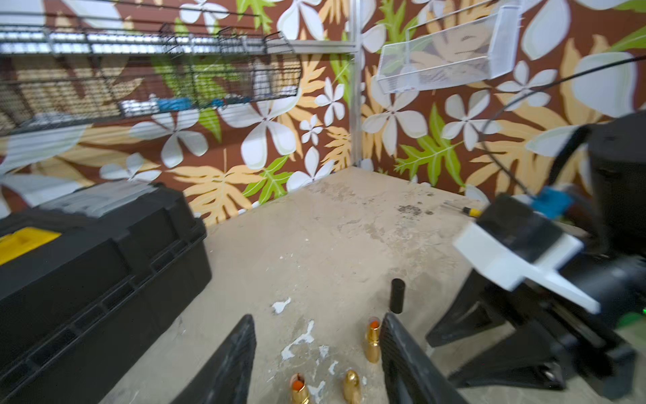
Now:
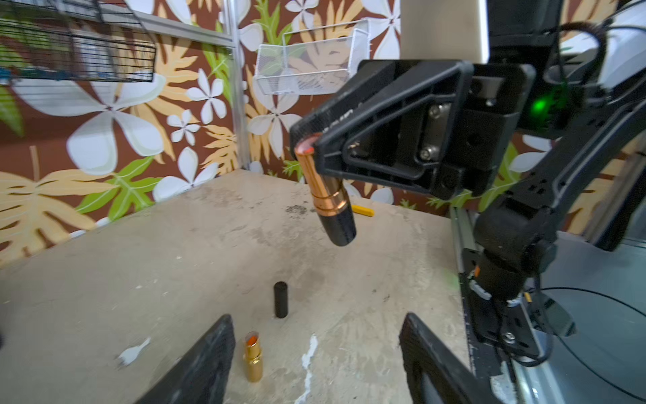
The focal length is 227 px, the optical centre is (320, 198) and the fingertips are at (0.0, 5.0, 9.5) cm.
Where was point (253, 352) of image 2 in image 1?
[374, 335]
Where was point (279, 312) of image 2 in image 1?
[393, 307]
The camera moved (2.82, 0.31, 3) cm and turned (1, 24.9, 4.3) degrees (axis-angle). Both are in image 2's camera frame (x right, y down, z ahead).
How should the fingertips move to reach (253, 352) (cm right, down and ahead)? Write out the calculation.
In image 1: (374, 335)
Lens distortion: small
Corrected for the turn = (374, 335) rotated by (-1, -24.9, -4.3) degrees = (284, 337)
Shift in x = 284 - 253 = 31 px
Pixels from centre = 284 - 320 = -36 px
Depth = (focal length * move right - pixels from centre * move ahead) / shift = (227 * 2.82 - (-36) * 3) / 31 = (640.14 - (-108)) / 31 = 748.14 / 31 = 24.1 cm
Right of the camera ≈ -7.2 cm
Down from the camera ≈ 15.4 cm
From the fingertips = (right, down, depth) - fingertips = (-7.2, 15.4, 24.1) - (0.0, 5.0, 9.5) = (-7.2, 10.4, 14.6) cm
Between the fingers? no
